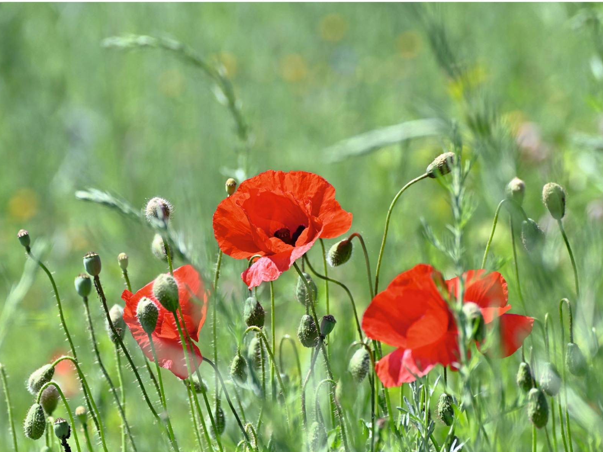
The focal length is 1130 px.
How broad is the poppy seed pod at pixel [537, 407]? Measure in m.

About 0.009 m.

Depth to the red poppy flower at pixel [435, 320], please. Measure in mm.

It's roughly 533 mm from the lens.

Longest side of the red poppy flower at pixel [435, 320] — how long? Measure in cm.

Around 7.7 cm long.

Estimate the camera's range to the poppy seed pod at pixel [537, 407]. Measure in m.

Estimated at 0.525 m.

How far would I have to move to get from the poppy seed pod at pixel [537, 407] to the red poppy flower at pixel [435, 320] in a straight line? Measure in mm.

The distance is about 61 mm.

